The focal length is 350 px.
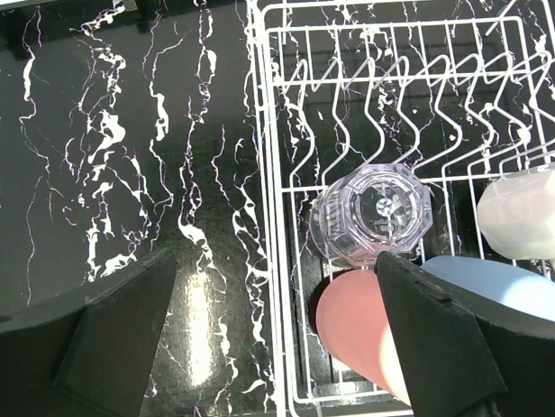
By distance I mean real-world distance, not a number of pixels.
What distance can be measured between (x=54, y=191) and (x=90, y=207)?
0.041m

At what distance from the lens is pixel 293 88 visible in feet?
1.242

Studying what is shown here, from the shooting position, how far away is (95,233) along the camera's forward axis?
351 mm

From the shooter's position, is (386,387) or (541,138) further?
(541,138)

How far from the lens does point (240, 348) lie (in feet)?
1.095

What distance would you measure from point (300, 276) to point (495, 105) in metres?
0.282

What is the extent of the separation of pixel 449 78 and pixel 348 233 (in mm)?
249

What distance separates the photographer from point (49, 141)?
0.366 meters

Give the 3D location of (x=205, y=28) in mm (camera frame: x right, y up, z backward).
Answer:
(-79, 199, -390)

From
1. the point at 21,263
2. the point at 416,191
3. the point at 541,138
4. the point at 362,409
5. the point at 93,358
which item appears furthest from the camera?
the point at 541,138

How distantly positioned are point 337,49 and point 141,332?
365 mm

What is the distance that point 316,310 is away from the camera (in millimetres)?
335

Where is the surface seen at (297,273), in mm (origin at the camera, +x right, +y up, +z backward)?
(20, -64, -346)

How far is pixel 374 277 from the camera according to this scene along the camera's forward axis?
257 millimetres

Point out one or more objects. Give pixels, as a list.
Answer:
- glass (371, 215)

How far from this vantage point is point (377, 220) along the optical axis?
24.2cm

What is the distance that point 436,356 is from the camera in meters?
0.096

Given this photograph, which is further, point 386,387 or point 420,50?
point 420,50
